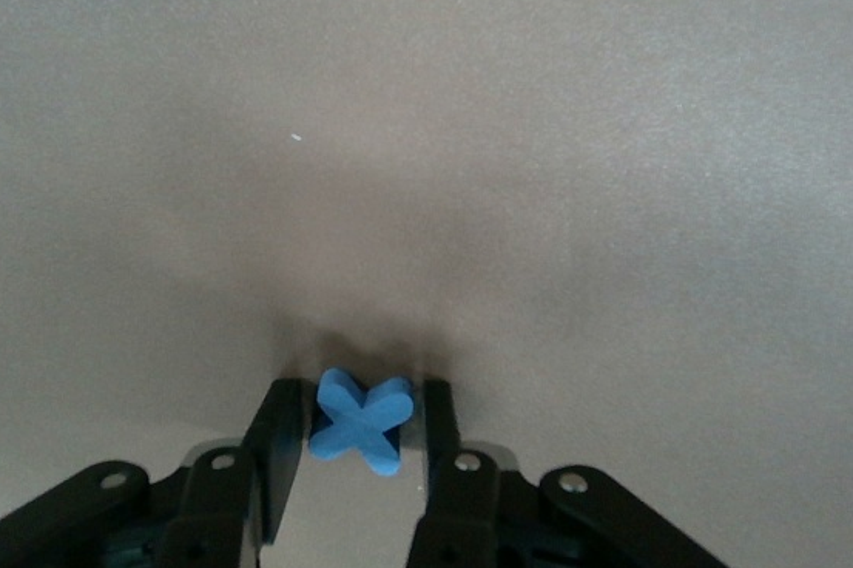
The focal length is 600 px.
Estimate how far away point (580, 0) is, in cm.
13.3
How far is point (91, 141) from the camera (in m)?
0.142
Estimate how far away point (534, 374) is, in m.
0.153
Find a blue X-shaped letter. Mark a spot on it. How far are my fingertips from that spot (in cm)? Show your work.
Where the fingertips would meet: pixel (357, 438), depth: about 16.4 cm
Blue X-shaped letter: pixel (355, 419), depth: about 14.7 cm
Forward = object depth - fingertip depth = 14.7 - 16.4 = -1.7 cm
Right of the fingertips: about 0.1 cm
Down from the fingertips: about -1.1 cm
Total distance = sqrt(forward^2 + right^2 + down^2) = sqrt((-1.7)^2 + 0.1^2 + (-1.1)^2) = 2.0 cm
